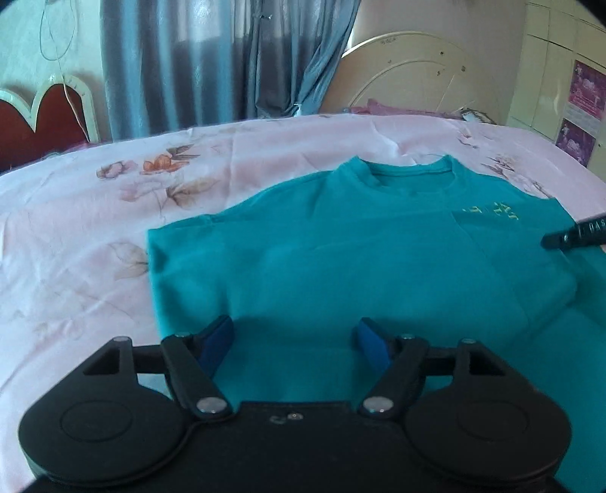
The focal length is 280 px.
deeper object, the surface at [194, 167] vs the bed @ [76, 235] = the surface at [194, 167]
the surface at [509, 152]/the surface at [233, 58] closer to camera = the surface at [509, 152]
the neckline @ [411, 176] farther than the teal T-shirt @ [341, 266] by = 12.5 centimetres
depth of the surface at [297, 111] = 137.9 centimetres
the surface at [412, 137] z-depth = 41.6 centimetres
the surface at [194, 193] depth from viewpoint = 24.3 centimetres
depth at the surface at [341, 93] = 144.9 centimetres
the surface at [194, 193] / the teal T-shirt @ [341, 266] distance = 15.0 centimetres
